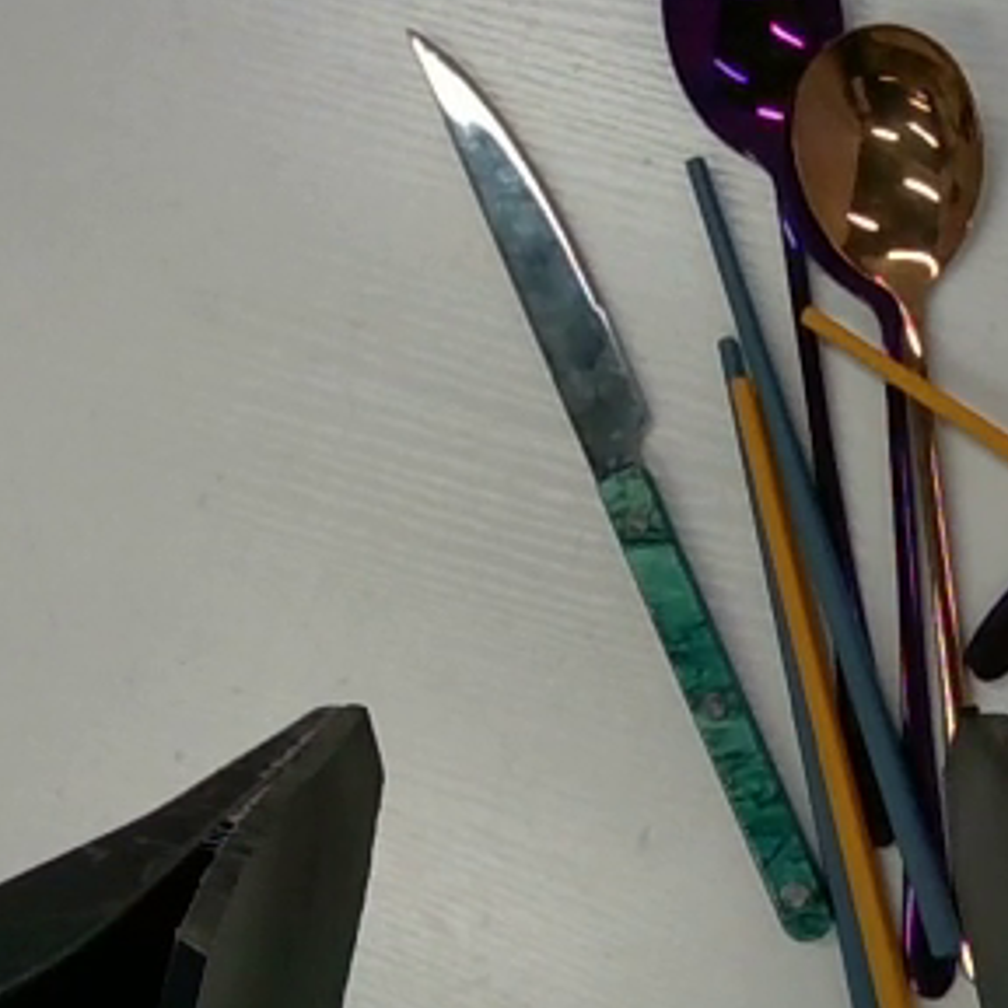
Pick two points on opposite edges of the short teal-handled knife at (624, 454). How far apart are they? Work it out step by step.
Real size: about 21.6 cm
Edge pixels: (467, 77), (824, 934)
Size in the image = sqrt((824 - 467)^2 + (934 - 77)^2) = 928 px
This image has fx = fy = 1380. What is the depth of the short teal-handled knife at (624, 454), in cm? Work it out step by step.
Depth = focal length * real size / size in the image = 1380 * 21.6 / 928 = 32.1 cm
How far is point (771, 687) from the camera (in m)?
0.32
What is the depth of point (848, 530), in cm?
31.0
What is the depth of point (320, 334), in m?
0.34
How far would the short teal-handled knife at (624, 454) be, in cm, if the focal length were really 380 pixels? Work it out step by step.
Depth = focal length * real size / size in the image = 380 * 21.6 / 928 = 8.8 cm
